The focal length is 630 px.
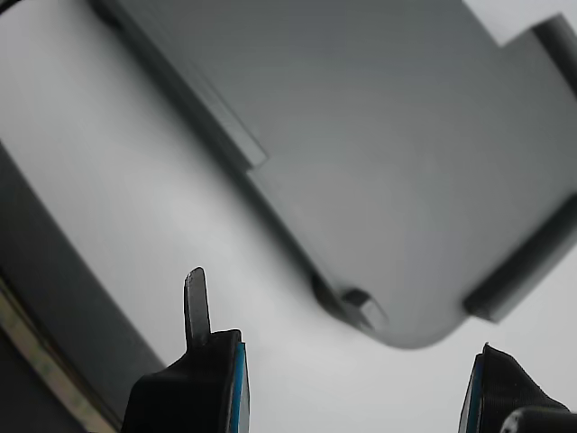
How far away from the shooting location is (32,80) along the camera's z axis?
0.264 meters

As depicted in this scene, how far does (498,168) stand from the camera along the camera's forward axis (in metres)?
0.273

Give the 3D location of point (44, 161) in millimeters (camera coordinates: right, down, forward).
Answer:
(-119, -33, 266)

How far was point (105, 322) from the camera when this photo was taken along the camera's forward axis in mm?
274

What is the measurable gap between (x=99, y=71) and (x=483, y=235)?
19.3 cm

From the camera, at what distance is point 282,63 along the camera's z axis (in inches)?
9.93

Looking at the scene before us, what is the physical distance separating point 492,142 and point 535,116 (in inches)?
1.23

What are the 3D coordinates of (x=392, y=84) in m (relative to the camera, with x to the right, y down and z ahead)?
(0.041, -0.064, 0.263)

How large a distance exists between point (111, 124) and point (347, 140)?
0.110 meters

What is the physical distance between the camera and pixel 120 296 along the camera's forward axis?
27.6 centimetres

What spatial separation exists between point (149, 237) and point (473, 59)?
17.4cm

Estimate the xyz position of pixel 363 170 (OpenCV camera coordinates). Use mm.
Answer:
(27, -25, 258)

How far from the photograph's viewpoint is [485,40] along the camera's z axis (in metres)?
0.278

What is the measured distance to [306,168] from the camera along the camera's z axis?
0.823 ft

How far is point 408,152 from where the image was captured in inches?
10.37

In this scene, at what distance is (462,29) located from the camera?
0.901 feet

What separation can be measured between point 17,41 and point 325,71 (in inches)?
6.00
